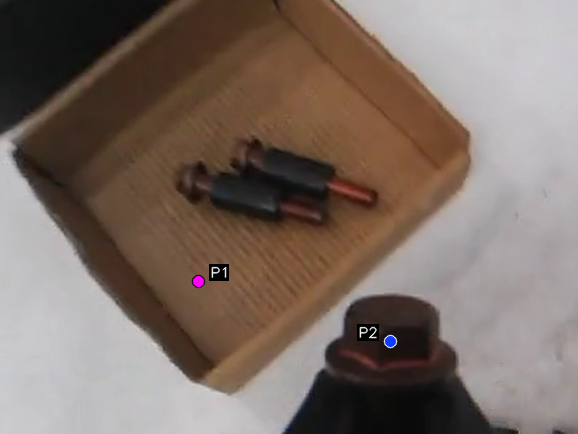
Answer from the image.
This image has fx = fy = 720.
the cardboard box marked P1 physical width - 16.6 cm
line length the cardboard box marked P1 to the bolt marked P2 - 26.4 cm
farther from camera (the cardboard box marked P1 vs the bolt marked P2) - the cardboard box
